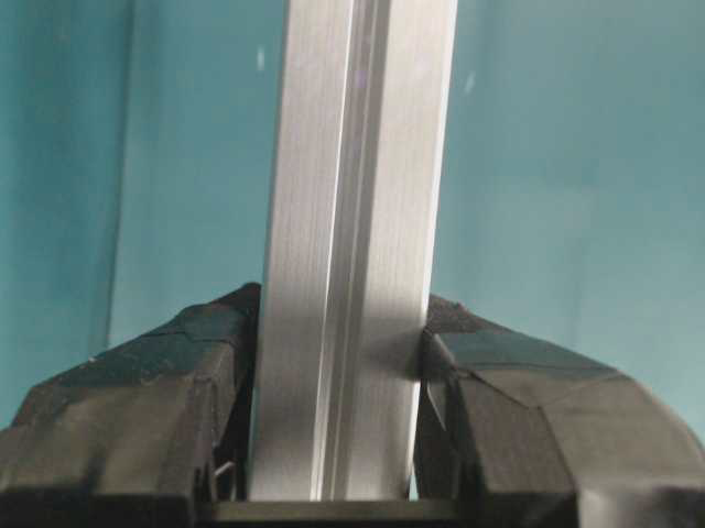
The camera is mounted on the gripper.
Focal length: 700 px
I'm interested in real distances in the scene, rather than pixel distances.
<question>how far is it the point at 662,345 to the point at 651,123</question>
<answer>about 15.3 centimeters</answer>
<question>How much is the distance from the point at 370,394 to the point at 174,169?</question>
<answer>about 37.5 centimeters</answer>
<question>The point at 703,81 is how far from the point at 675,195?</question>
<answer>about 7.8 centimeters</answer>
